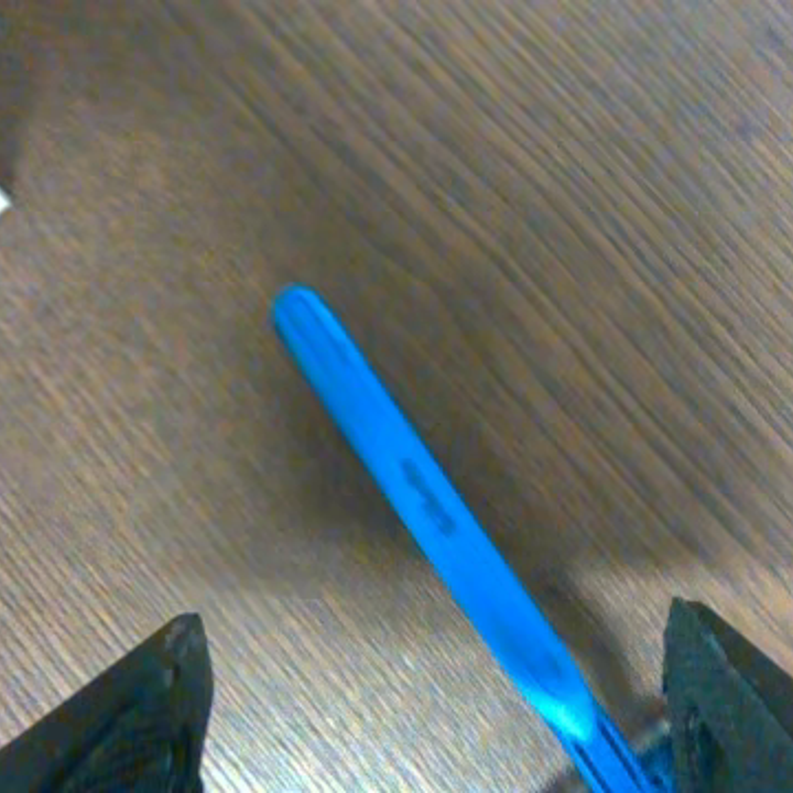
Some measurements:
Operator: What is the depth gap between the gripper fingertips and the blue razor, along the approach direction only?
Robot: 2.1 centimeters
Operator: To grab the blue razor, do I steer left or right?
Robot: right
